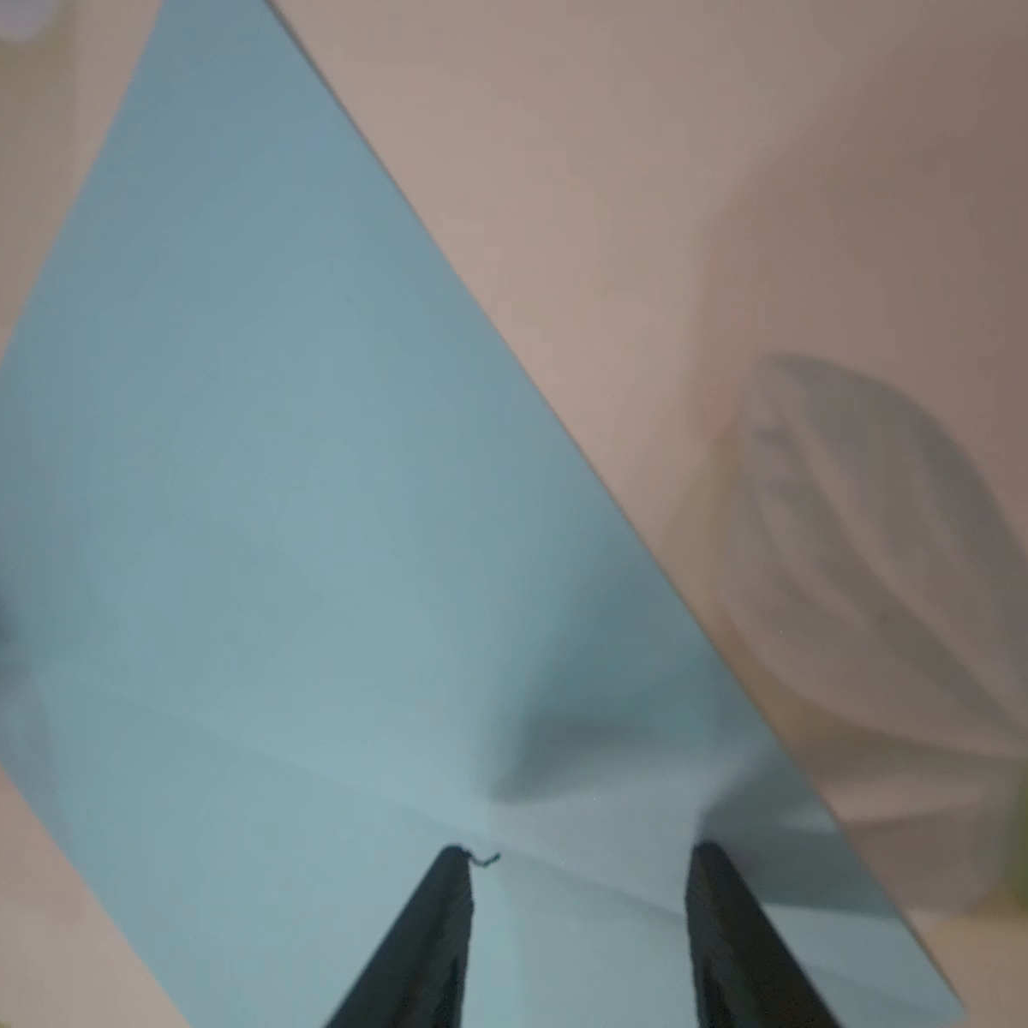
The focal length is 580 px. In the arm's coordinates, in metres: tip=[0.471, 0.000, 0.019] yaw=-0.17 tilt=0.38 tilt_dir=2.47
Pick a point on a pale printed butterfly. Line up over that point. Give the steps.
Pale printed butterfly: pixel (883, 553)
Spot straight below the gripper: (603, 818)
Offset right in the picture ≈ 0.039 m
Offset up in the picture ≈ 0.050 m
Picture right, in the arm's axes = (cos(yaw), sin(yaw)) = (cos(-0.17), sin(-0.17)) = (0.986, -0.169)
Picture up, in the arm's axes = (-sin(yaw), cos(yaw)) = (0.169, 0.986)
Move = offset right · picture right + offset up · picture up = 0.039 · (0.986, -0.169) + 0.050 · (0.169, 0.986) = (0.047, 0.043) m
Goal = tip + move = (0.471, 0.000) + (0.047, 0.043) = (0.518, 0.043) m
Distance to move = √(0.047² + 0.043²) = 0.064 m
Lined up before the move (within 0.02 m)? 0.064 ≥ 0.02, so no
